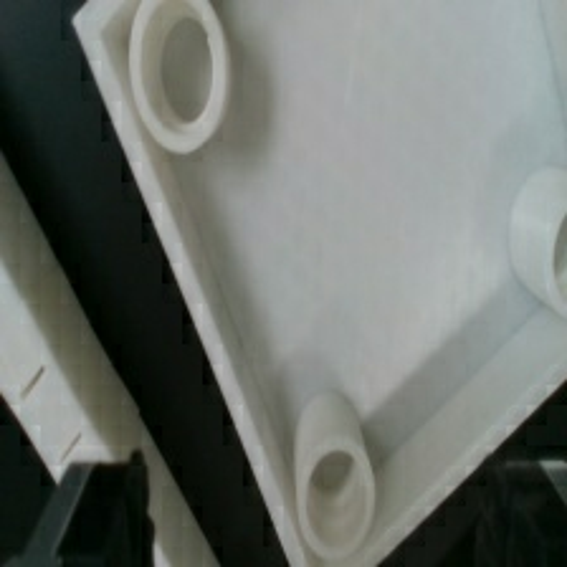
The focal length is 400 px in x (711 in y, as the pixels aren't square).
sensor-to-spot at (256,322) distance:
180 millimeters
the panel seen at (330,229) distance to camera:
176 millimeters
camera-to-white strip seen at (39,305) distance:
153 millimeters
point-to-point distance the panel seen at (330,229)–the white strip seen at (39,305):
117 millimeters
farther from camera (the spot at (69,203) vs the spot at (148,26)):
The spot at (69,203)
